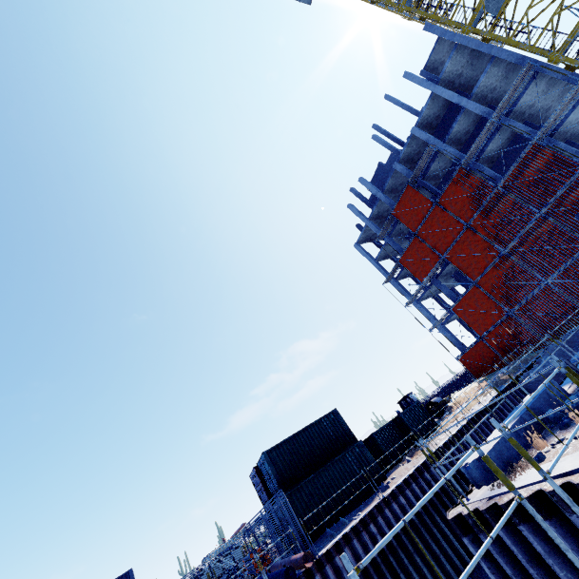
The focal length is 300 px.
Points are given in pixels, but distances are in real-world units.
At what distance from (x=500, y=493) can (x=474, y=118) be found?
36.2 m

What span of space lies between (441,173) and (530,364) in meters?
22.7

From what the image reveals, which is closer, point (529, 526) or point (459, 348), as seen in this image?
point (529, 526)

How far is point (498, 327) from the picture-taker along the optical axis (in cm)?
2900

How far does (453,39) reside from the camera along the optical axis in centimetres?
2826

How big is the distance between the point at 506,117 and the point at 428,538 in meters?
31.7

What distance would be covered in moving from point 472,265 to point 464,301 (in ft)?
12.7

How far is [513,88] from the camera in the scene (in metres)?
24.6

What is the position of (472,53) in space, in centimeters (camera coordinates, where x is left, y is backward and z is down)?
(-1813, -3016, -2326)

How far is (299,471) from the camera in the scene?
1846 cm

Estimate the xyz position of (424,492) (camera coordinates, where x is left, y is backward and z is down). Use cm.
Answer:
(-647, -1447, 970)

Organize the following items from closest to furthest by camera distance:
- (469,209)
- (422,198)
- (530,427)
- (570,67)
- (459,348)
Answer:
1. (530,427)
2. (570,67)
3. (469,209)
4. (422,198)
5. (459,348)

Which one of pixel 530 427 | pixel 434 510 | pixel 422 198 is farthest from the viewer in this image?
pixel 422 198

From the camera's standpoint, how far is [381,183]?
43.1 meters

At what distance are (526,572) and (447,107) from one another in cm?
4024

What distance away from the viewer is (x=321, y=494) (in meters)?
16.6

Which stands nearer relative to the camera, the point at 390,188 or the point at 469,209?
the point at 469,209

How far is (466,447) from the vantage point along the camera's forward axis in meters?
16.6

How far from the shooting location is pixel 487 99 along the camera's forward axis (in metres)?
29.9

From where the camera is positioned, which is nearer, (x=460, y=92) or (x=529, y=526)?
(x=529, y=526)

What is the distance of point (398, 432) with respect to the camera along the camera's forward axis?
2268 cm

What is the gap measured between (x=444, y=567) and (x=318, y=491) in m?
6.38

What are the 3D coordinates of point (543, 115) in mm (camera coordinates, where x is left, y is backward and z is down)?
(-24795, -29766, -16971)
